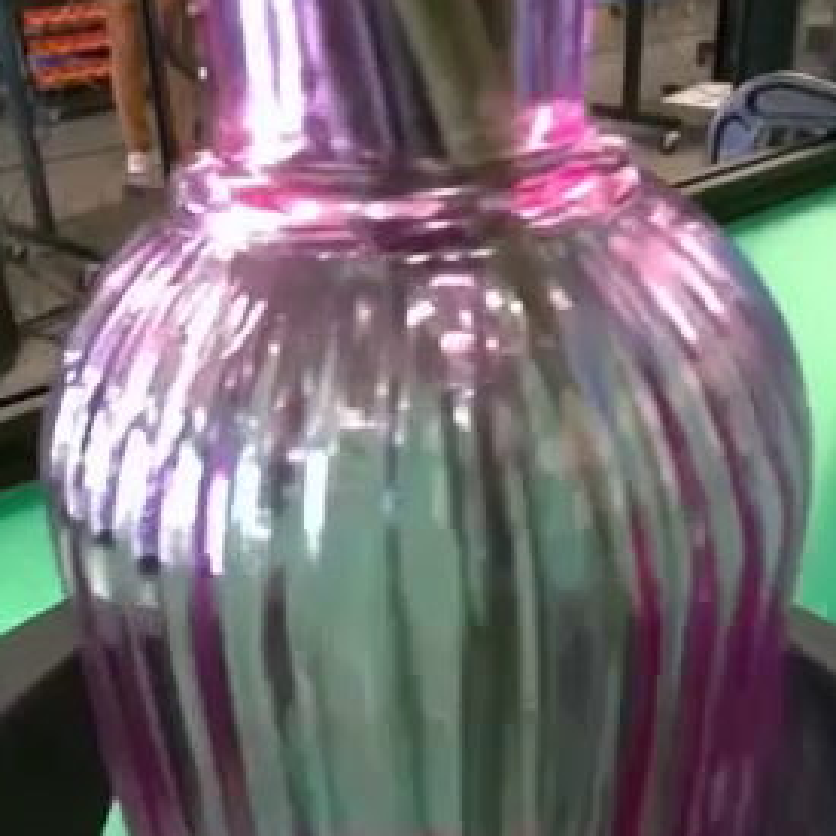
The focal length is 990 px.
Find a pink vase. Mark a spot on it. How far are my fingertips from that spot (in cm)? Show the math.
Where the fingertips would meet: pixel (416, 625), depth ~ 11.0 cm
Pink vase: pixel (427, 597), depth ~ 6.9 cm
Forward = object depth - fingertip depth = 6.9 - 11.0 = -4.1 cm
Right of the fingertips ~ -0.3 cm
Down from the fingertips ~ -0.9 cm
Total distance = sqrt(forward**2 + right**2 + down**2) = sqrt((-4.1)**2 + (-0.3)**2 + (-0.9)**2) = 4.2 cm
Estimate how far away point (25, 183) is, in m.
3.318
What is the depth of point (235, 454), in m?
0.071
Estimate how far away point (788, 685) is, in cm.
8.4
